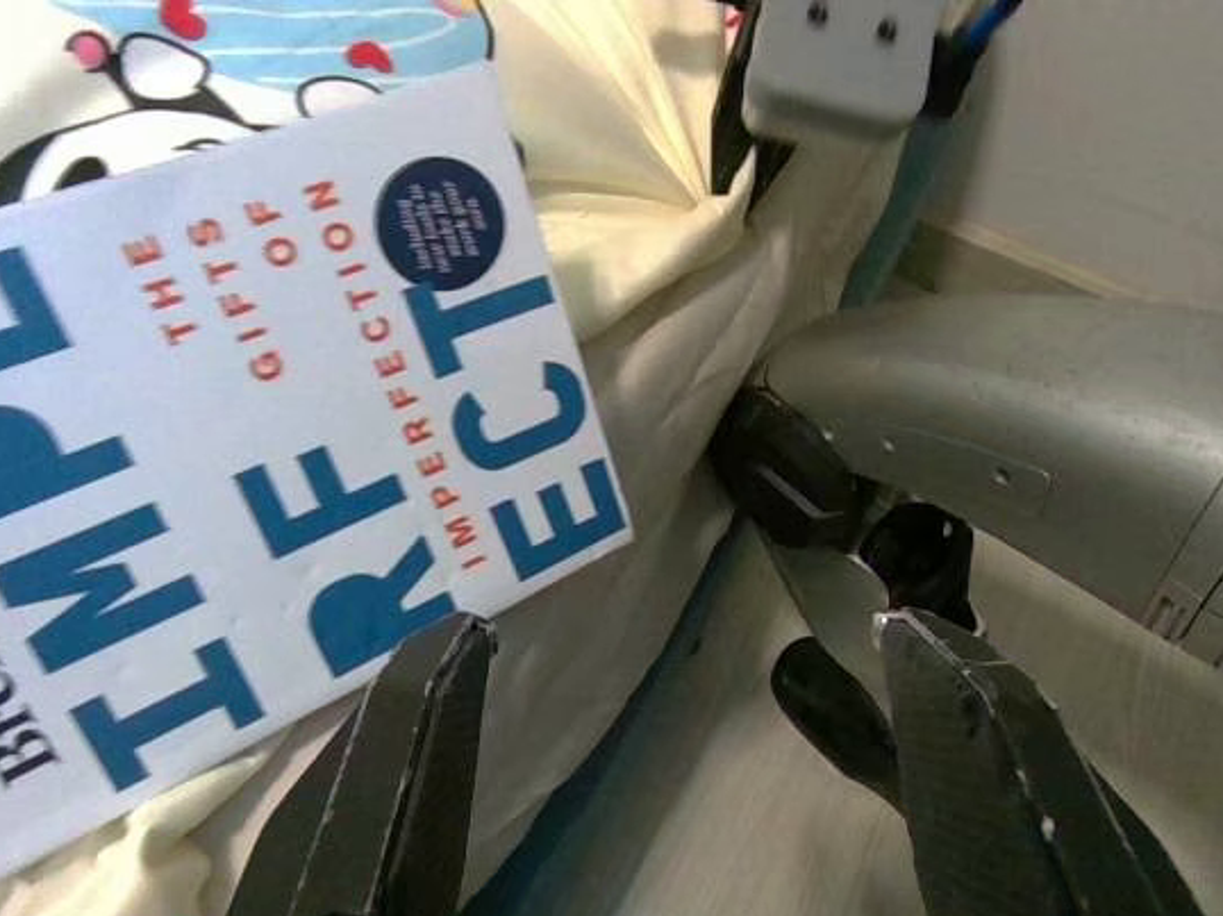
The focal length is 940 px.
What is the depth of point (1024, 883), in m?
0.077
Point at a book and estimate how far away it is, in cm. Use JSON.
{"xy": [235, 414], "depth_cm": 21.6}
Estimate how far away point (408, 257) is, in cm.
22.8
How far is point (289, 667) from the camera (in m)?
0.230
